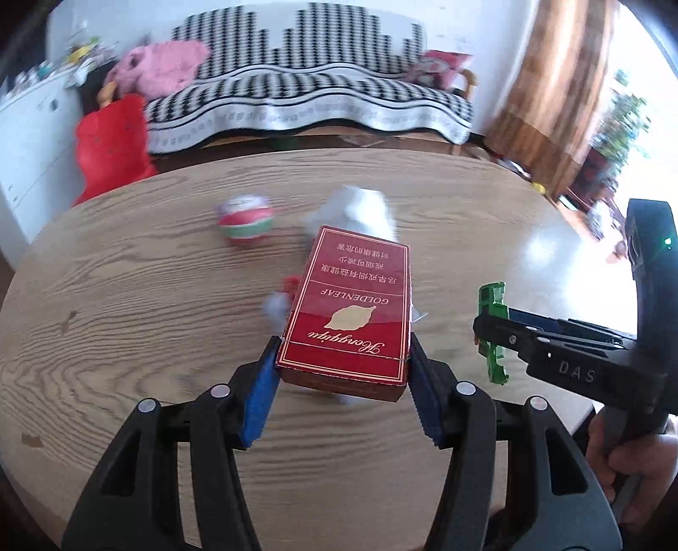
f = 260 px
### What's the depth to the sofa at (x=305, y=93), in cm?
76.9

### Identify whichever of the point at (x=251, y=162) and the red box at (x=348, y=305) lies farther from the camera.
point at (x=251, y=162)

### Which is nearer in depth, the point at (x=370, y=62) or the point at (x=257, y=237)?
point at (x=257, y=237)

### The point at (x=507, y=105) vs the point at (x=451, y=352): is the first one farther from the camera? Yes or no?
Yes

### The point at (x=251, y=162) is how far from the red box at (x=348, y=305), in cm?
36.3

